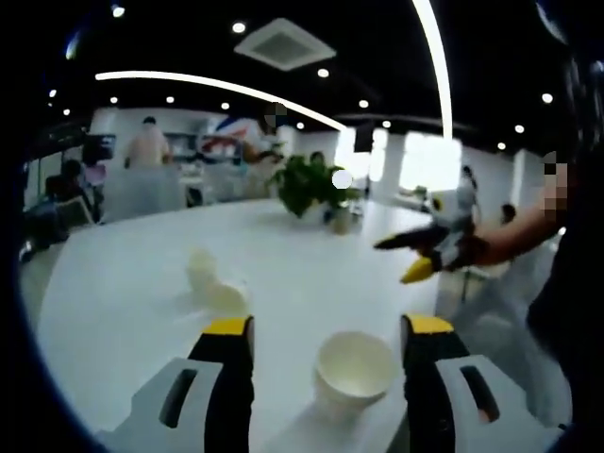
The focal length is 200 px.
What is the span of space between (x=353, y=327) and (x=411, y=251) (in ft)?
1.647

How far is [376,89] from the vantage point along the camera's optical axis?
3154mm

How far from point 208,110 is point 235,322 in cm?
589.2

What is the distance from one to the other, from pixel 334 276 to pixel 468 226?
32.9 cm

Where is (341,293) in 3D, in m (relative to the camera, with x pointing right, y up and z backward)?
(0.041, -0.133, -0.425)

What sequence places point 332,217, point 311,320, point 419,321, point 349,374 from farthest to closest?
point 332,217 > point 311,320 > point 349,374 > point 419,321

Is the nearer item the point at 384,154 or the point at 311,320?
the point at 311,320

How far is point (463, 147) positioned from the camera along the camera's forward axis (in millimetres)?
3919

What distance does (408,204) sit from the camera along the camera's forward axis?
3.177 m

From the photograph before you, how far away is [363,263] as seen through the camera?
1.917 ft

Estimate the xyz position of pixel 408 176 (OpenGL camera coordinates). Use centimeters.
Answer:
(229.3, 147.8, -491.1)

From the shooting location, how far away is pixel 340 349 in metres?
0.166

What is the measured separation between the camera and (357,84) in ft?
10.206

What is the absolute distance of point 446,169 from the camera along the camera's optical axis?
430.0cm

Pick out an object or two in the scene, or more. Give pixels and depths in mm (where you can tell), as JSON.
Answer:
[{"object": "potted plant", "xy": [311, 185], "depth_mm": 764}, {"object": "upright paper cup", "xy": [356, 368], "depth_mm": 147}, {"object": "white worktop", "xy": [123, 311]}]

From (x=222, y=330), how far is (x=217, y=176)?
281.8 cm

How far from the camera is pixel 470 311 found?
10.09 inches

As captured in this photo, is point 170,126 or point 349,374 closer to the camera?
point 349,374
